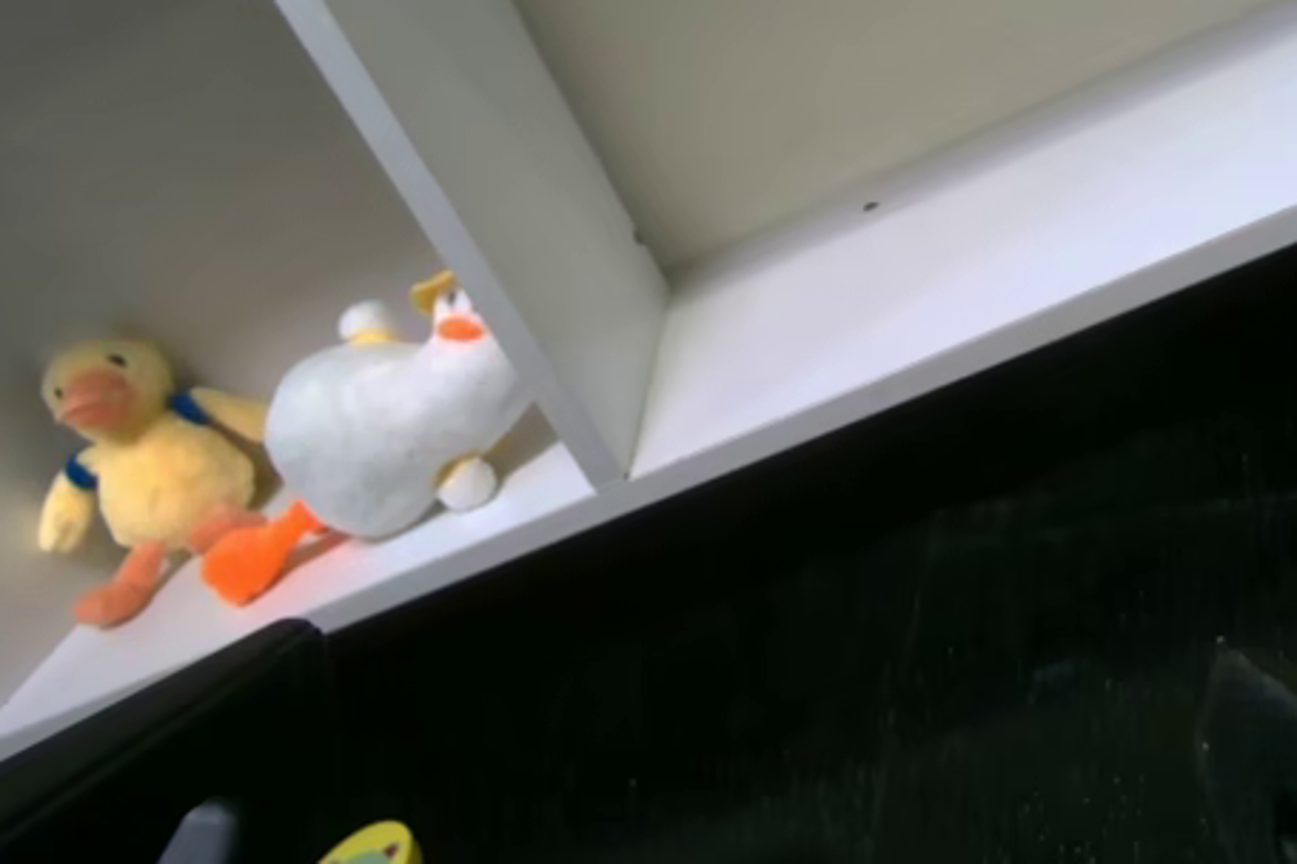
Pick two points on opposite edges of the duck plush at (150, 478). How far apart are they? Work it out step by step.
Real span ≈ 12.8 cm
Edge pixels: (148, 601), (153, 347)
Span in the image = √((153 - 148)² + (601 - 347)²) = 254 px
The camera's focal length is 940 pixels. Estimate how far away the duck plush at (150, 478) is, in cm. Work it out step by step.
Distance from the camera = focal length · real span / span in the image = 940 · 12.8 / 254 = 47.4 cm
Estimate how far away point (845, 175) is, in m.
0.502
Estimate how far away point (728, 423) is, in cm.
34.0
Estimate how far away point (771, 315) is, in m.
0.409
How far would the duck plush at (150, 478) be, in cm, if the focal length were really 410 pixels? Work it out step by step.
Distance from the camera = focal length · real span / span in the image = 410 · 12.8 / 254 = 20.7 cm
